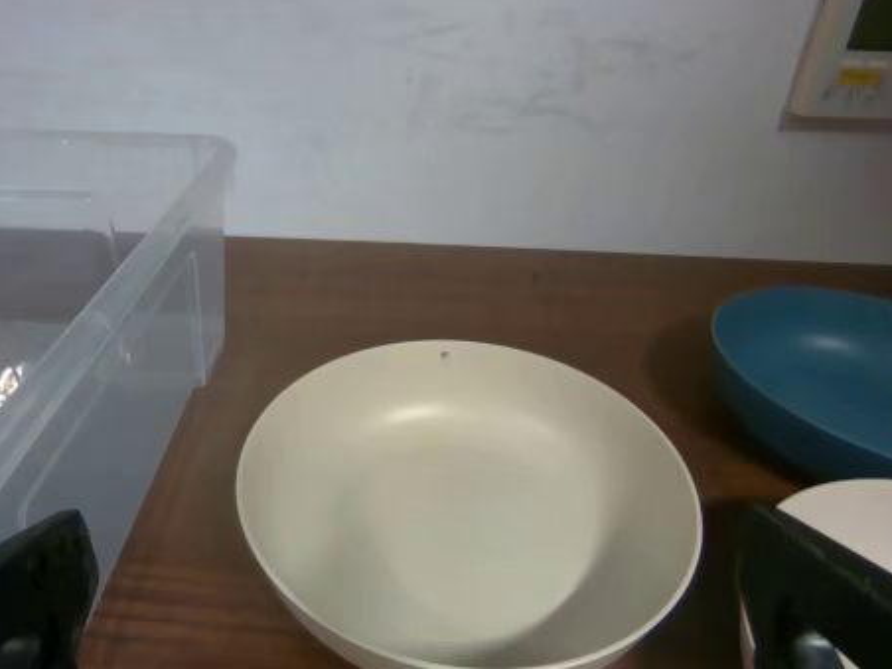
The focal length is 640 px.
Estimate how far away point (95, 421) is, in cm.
23.8
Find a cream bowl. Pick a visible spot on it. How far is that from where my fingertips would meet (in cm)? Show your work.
Where the fingertips would meet: at (399, 546), depth ≈ 9.5 cm
Cream bowl: at (464, 492), depth ≈ 34.0 cm
Ahead = object depth − fingertip depth = 34.0 − 9.5 = 24.5 cm
Right of the fingertips ≈ 3.4 cm
Down from the fingertips ≈ 6.1 cm
Distance = √(ahead² + right² + down²) = √(24.5² + 3.4² + 6.1²) = 25.5 cm
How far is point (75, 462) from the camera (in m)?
0.226
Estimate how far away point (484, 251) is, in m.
0.619
